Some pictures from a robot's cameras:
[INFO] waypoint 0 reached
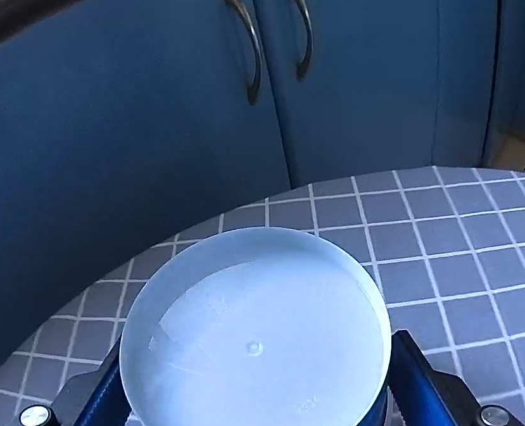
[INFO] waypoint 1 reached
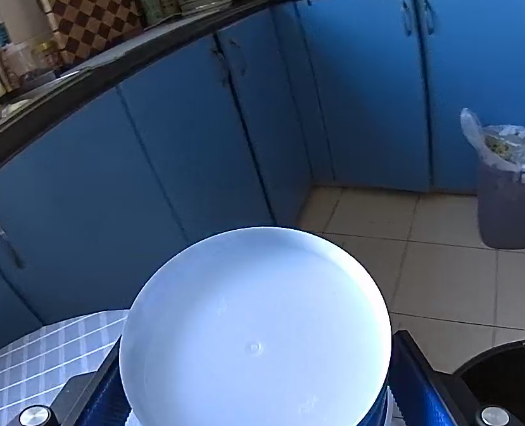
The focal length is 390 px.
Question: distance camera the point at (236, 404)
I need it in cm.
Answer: 8 cm

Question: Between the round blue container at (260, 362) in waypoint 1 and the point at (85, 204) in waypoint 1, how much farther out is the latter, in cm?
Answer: 55 cm

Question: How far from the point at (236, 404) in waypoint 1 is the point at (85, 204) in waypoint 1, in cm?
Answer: 64 cm

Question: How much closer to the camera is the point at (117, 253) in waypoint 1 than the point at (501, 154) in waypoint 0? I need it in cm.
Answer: 45 cm

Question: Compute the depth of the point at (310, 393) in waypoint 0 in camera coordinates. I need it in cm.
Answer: 8 cm

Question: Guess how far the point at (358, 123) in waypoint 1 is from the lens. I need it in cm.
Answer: 130 cm

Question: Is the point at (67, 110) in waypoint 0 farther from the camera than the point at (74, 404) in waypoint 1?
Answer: Yep

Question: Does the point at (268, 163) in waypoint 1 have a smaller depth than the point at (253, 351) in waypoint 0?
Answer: Nope

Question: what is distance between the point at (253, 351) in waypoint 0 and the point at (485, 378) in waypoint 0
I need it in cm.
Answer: 11 cm

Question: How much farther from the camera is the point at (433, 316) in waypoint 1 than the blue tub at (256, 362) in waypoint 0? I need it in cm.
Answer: 87 cm

